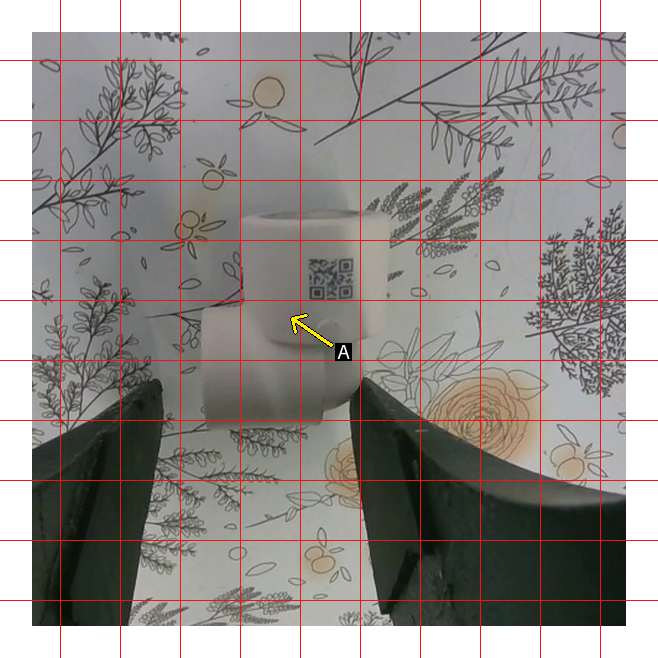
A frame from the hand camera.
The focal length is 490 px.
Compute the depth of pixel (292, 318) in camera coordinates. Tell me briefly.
Pixel (292, 318) sits about 11.7 cm away.

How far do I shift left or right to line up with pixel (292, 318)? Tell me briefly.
Close to 0.9 cm to the right.

